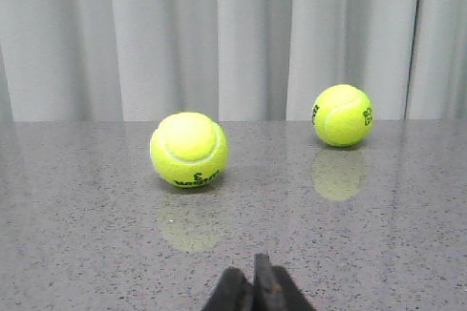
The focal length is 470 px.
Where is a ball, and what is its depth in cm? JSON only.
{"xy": [188, 145], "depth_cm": 39.9}
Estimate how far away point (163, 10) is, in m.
0.612
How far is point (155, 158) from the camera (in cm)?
41.2
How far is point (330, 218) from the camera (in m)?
0.369
